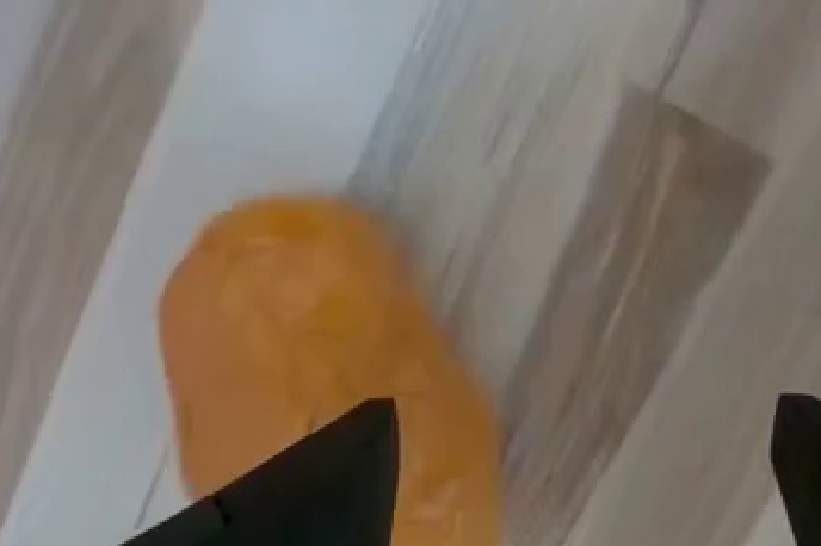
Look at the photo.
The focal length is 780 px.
> Please give the horizontal and the vertical move that line up the jaws with the orange toy fruit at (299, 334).
A: left 1.9 inches / up 0.1 inches
B: right 1.9 inches / up 0.1 inches
A: left 1.9 inches / up 0.1 inches
> Project the fingertip-to-orange toy fruit vector onto the approach axis: how long is it?
A: 0.4 inches
B: 0.7 inches
C: 1.1 inches
C: 1.1 inches
